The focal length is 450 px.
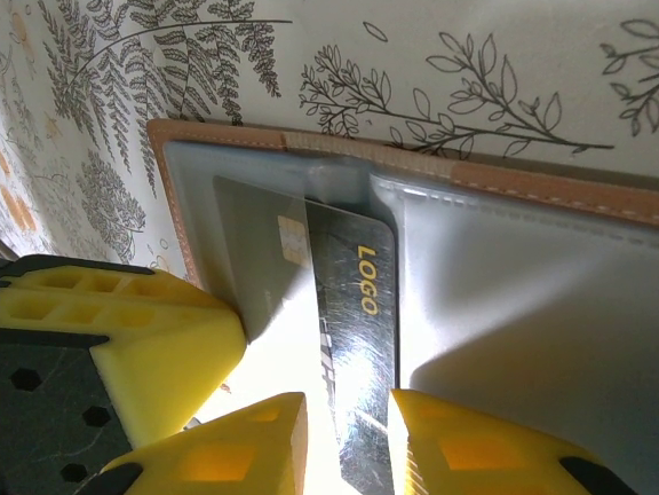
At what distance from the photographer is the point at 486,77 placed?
67 mm

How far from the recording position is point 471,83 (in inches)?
2.70

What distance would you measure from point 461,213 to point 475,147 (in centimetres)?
1.2

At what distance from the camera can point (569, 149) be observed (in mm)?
63

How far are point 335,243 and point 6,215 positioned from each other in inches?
16.99

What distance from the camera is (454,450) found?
7.1cm

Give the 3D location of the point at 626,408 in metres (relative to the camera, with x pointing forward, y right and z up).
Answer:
(0.065, 0.044, -0.024)

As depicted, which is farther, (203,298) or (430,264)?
(203,298)

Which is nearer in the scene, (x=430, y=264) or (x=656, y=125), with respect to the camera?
(x=656, y=125)

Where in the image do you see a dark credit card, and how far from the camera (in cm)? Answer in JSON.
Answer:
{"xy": [362, 312], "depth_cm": 9.4}

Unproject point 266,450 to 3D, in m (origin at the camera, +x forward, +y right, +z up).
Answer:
(0.068, -0.010, -0.031)

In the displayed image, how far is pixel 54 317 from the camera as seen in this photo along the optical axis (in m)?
0.112

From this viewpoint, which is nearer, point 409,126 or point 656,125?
point 656,125

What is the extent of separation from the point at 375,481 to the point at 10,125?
0.290 meters

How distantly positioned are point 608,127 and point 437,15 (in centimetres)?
3.0

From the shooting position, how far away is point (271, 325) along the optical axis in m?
0.123

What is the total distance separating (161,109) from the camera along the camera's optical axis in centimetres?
13.8

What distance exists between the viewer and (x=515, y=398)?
7.7 cm
